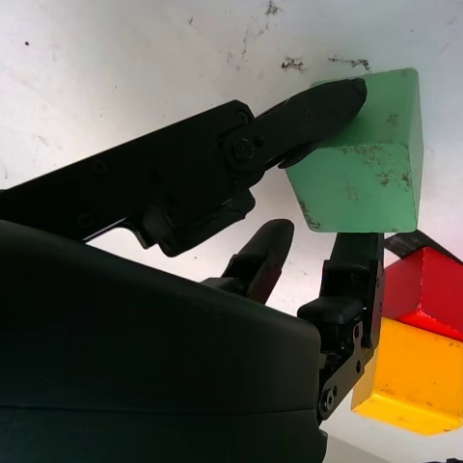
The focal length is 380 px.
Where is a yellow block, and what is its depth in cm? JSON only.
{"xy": [409, 388], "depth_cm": 19.8}
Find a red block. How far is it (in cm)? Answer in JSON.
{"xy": [432, 294], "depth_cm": 21.8}
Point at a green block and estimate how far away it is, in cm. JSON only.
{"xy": [358, 185], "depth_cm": 13.3}
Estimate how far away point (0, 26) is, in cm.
19.4
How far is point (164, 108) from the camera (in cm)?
20.7
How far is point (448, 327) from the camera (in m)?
0.212
